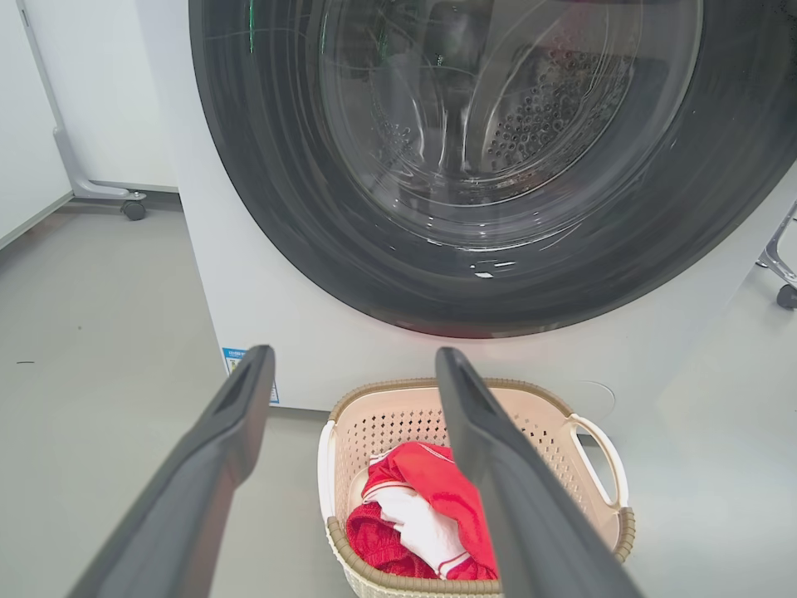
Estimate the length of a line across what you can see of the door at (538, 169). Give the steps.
Real size ≈ 44.3 cm
Edge pixels: (226, 169), (786, 169)
Size in pixels = 786 - 226 = 560 px
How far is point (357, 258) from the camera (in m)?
0.393
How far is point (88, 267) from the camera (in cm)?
92.9
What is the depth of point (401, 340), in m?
0.488
